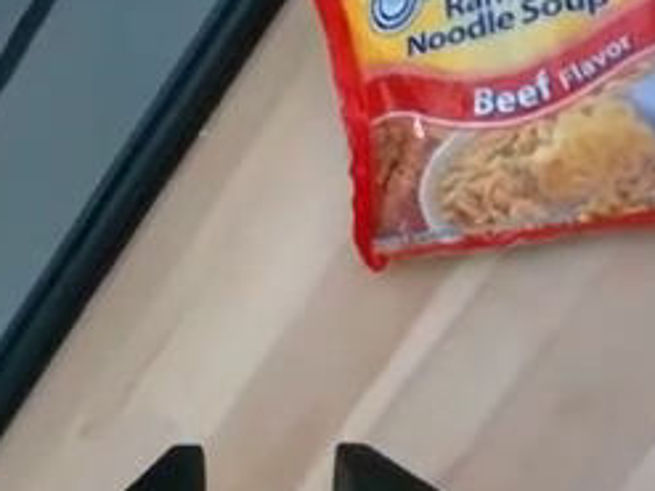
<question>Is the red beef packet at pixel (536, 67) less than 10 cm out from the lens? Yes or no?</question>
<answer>No.</answer>
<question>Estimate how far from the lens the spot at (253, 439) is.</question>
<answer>36.3 cm, roughly.</answer>
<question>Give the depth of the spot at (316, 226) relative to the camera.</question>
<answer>Looks like 38.3 cm.</answer>
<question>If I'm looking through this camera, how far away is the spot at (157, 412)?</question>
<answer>The camera is 38.4 cm from the spot at (157, 412).</answer>
